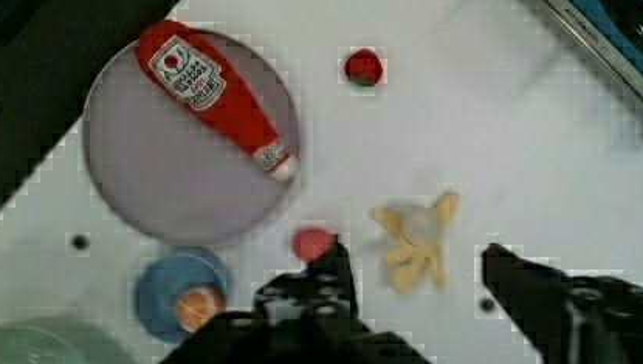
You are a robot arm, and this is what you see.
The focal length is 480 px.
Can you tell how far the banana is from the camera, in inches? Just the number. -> 22.7
